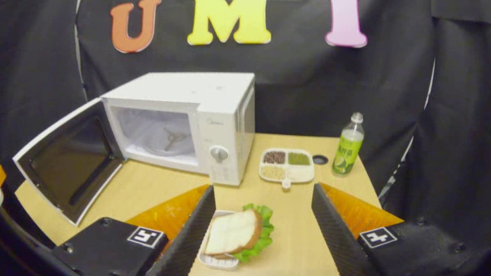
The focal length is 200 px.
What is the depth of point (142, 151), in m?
0.548
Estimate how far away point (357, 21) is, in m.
0.603
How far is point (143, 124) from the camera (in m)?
0.669
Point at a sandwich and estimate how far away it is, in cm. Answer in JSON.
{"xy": [240, 229], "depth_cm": 25.2}
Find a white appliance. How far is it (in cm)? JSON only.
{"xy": [172, 133], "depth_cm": 66.9}
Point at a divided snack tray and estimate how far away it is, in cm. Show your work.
Location: (284, 162)
Edge pixels: (259, 168), (314, 168)
Span in pixels = 314 - 259 = 55 px
Actual span ≈ 15.9 cm
Distance = focal length * actual span / span in pixels = 200 * 15.9 / 55 = 57.8 cm
